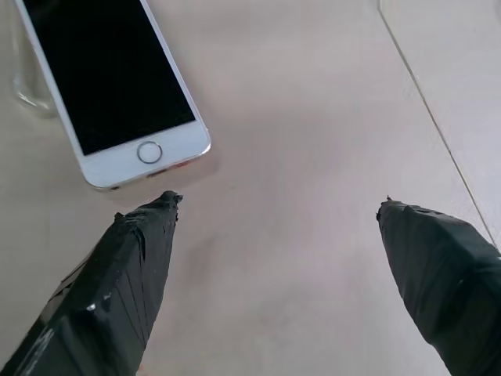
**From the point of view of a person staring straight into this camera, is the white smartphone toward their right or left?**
Right.

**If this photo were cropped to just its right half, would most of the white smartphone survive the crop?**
No.

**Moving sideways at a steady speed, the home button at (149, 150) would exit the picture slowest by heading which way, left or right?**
Right.

